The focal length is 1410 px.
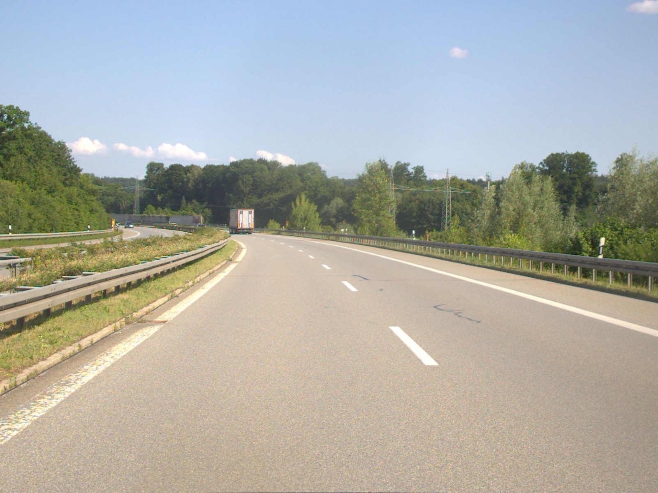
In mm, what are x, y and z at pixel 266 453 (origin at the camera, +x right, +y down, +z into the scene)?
(-416, 1376, 9408)

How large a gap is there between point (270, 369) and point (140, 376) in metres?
1.49

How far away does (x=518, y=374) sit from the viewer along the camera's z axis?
14604 mm

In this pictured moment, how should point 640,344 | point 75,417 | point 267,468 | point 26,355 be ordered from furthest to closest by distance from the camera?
point 640,344 > point 26,355 > point 75,417 > point 267,468

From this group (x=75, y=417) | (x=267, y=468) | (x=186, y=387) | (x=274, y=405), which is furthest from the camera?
(x=186, y=387)

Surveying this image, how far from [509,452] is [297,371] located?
17.8 feet

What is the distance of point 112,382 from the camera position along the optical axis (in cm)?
1358

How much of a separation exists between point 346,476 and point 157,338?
10.8 meters

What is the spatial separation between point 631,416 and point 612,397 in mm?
1177

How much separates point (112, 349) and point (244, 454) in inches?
325

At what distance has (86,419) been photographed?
11009mm

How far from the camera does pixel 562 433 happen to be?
34.5 ft

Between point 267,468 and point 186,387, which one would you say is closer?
point 267,468

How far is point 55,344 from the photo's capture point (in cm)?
1628

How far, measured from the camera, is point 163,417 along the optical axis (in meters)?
11.2

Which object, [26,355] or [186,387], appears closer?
[186,387]

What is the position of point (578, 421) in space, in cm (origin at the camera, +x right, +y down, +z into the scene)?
(197, 138, 1117)

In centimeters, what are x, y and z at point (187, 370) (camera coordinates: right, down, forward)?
(-150, 130, 1488)

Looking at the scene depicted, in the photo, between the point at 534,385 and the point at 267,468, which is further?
the point at 534,385

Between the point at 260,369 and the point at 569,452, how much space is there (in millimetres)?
5856

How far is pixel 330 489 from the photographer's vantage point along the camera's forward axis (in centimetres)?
822

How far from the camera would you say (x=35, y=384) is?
13.3m

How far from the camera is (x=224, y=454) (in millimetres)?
9452
